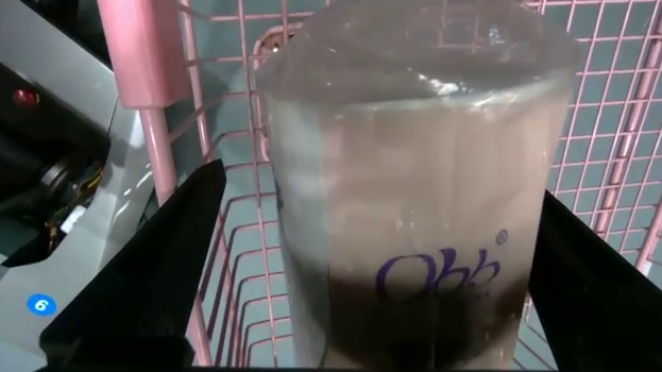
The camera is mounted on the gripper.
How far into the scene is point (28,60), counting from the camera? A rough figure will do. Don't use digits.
Nineteen inches.

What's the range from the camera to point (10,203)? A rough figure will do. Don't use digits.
Twenty-two inches.

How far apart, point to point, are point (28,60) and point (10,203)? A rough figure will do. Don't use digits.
Nine inches.

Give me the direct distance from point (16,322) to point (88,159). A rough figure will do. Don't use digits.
Thirteen inches.

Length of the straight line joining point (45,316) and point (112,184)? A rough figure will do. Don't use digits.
Twelve inches.

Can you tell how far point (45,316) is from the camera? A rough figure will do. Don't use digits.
Twenty-six inches.

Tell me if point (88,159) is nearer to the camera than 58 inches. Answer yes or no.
Yes.

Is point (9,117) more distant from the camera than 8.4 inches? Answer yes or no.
Yes.

